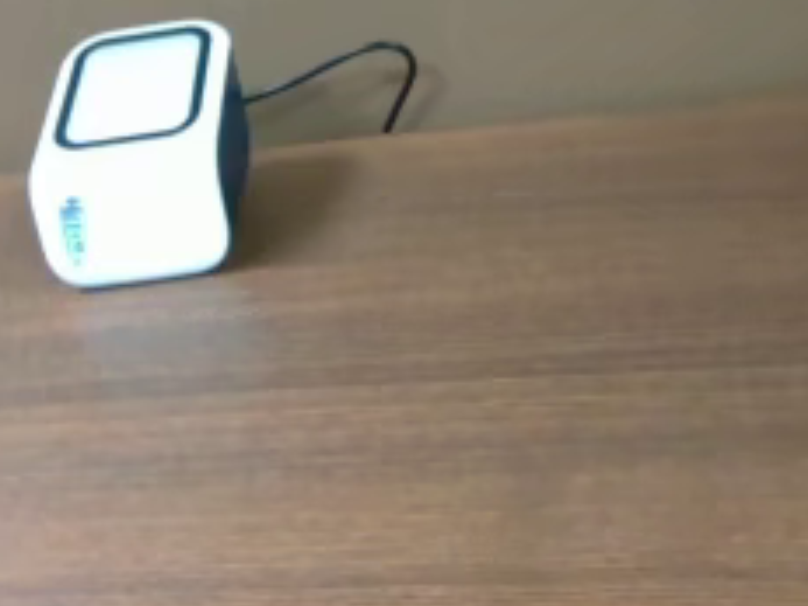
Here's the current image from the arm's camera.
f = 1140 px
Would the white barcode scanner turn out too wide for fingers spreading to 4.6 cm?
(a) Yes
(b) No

a

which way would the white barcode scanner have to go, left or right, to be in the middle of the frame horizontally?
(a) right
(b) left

a

